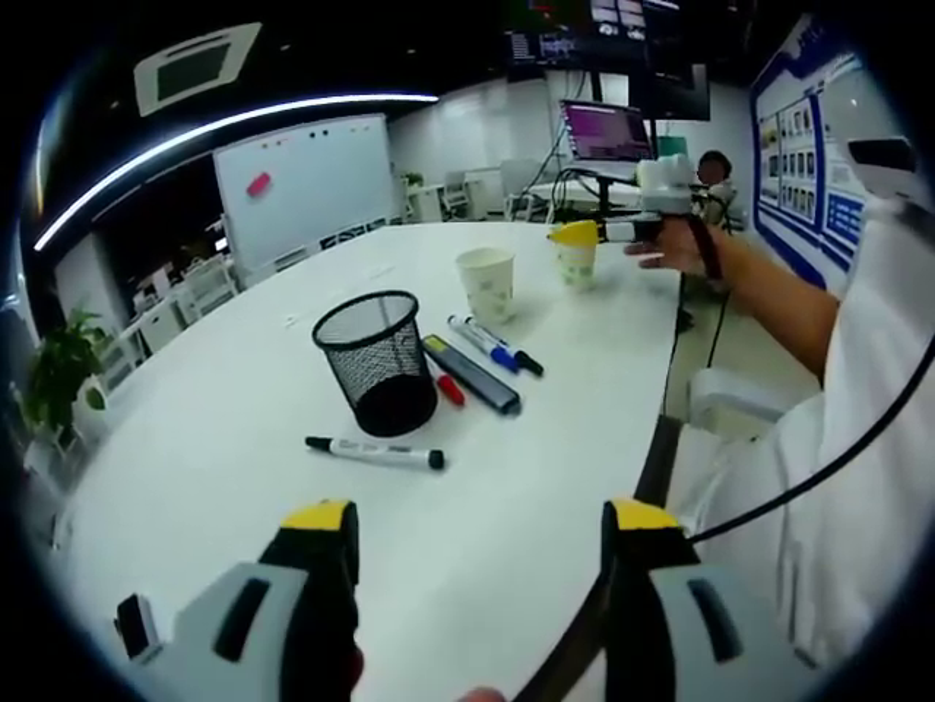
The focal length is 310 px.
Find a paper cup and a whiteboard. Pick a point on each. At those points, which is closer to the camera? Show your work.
Paper cup: at (485, 269), depth ≈ 33.3 cm
Whiteboard: at (326, 167), depth ≈ 109.2 cm
Compare the depths: 33.3 < 109.2
Closer: paper cup
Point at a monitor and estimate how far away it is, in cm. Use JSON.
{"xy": [605, 132], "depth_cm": 69.6}
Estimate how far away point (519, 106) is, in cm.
344.0
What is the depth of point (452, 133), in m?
4.19
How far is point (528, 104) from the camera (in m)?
3.37
